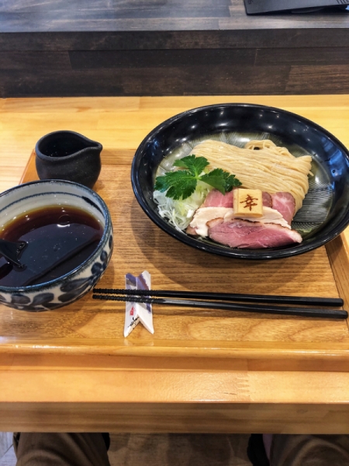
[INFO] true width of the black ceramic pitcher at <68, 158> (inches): 3
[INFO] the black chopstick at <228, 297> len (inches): 9
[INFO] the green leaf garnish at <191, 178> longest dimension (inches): 3
